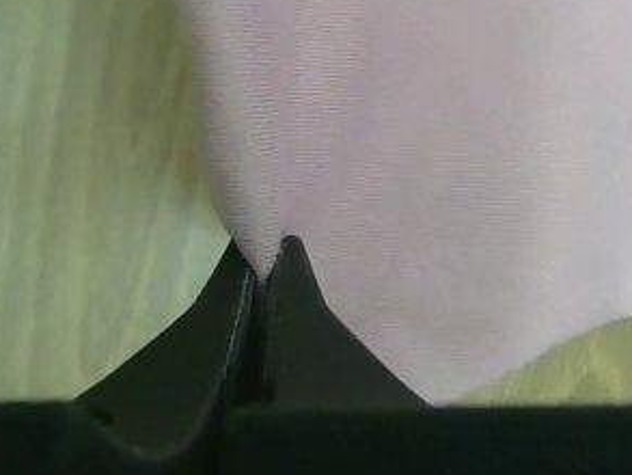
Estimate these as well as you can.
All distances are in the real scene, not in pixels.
The distance of pixel <218, 214> from pixel <538, 216> is about eighty-three millimetres.
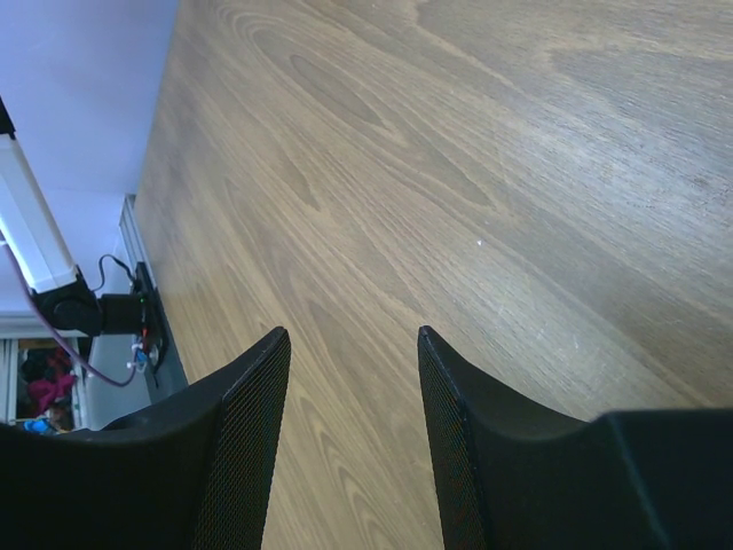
The distance of pixel <164, 419> from pixel <310, 328> is about two hundred seventy-four millimetres.
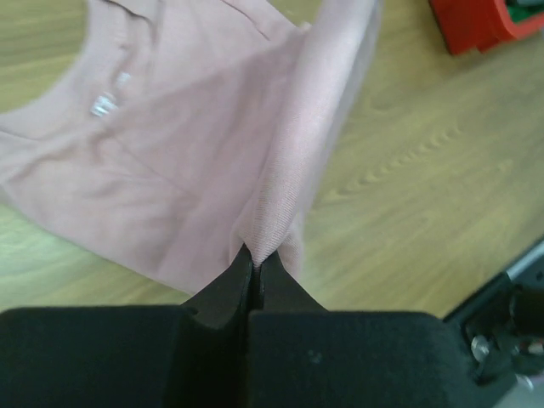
The distance of pixel <134, 314> from pixel <433, 90> is about four hundred fifty-five millimetres.
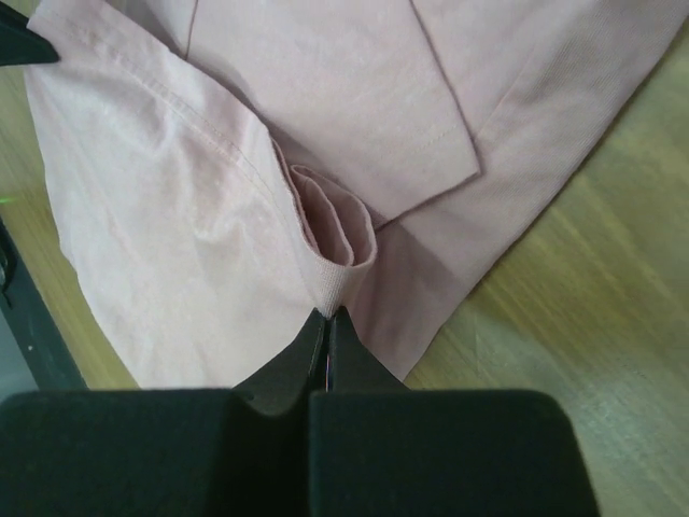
The distance of pixel <152, 205> from pixel <40, 246> is about two hundred seventy-one millimetres.
